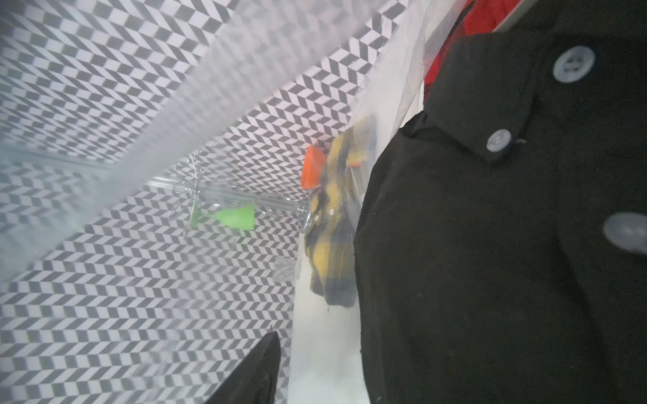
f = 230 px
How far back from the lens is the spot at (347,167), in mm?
391 mm
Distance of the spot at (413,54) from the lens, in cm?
27.9 cm
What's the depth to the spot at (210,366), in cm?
62.3 cm
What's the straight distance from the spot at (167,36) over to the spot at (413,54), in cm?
39.4 cm
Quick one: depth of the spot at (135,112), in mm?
509 mm
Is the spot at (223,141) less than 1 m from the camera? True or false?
true
